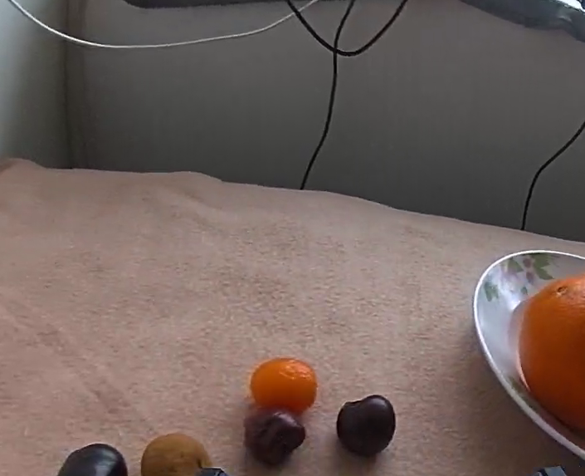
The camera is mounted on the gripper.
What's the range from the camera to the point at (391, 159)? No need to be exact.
20 inches

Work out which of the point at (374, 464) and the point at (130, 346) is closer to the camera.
The point at (374, 464)

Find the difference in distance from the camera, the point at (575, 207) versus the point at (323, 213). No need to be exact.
6 inches

